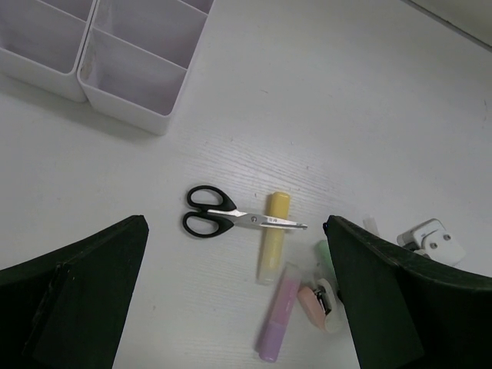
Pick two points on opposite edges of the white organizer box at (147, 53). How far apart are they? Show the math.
True size ≈ 12.0 cm
Edges: (89, 32), (188, 68)
Size in pixels = √((188 − 89)² + (68 − 32)²) = 105 px
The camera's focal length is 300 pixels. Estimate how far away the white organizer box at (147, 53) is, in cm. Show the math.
Distance from the camera = focal length × true size ÷ size in pixels = 300 × 12.0 ÷ 105 = 34.3 cm
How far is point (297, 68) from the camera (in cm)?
44.7
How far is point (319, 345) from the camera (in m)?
0.401
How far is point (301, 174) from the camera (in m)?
0.426
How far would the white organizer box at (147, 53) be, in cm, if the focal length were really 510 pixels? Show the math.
Distance from the camera = focal length × true size ÷ size in pixels = 510 × 12.0 ÷ 105 = 58.3 cm
